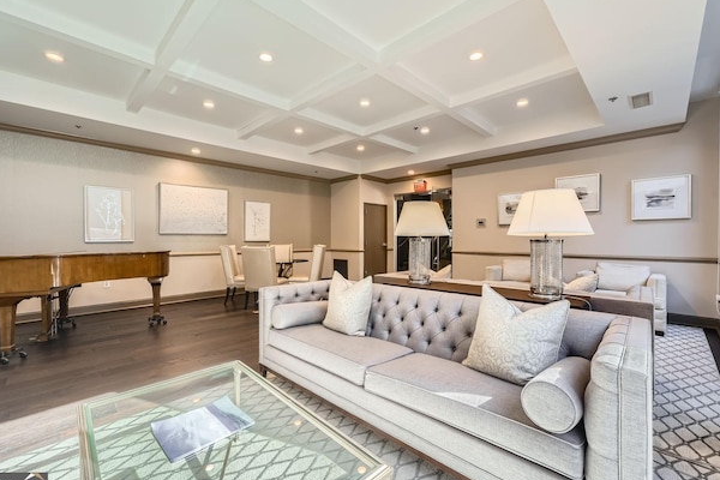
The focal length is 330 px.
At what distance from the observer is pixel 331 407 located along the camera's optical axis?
2145mm

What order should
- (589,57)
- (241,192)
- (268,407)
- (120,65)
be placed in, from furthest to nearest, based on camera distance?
(241,192)
(120,65)
(589,57)
(268,407)

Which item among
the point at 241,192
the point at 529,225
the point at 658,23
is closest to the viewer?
the point at 529,225

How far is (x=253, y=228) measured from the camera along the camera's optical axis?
669 cm

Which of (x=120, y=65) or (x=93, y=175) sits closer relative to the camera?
(x=120, y=65)

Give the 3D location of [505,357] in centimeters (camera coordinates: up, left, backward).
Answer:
(-55, -69, -154)

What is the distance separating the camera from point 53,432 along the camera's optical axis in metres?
1.88

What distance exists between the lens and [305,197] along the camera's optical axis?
770cm

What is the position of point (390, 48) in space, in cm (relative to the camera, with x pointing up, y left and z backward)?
(178, -28, -305)

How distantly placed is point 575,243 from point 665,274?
110 cm

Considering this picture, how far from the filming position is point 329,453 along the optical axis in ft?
4.25

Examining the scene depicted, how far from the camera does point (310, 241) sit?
7783 millimetres

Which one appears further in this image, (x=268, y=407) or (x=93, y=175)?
(x=93, y=175)

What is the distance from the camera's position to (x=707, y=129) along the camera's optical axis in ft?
13.7

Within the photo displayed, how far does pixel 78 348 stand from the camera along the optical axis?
327 centimetres

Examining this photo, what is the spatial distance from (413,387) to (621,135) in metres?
5.18

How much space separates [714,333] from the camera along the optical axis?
3.96 m

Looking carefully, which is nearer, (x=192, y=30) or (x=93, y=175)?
(x=192, y=30)

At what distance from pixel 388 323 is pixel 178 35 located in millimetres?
2875

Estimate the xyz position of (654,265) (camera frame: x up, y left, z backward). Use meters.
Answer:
(-0.35, -4.03, -4.52)

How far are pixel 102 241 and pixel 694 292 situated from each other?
8301 mm

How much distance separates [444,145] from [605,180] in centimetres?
251

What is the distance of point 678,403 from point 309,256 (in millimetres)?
6482
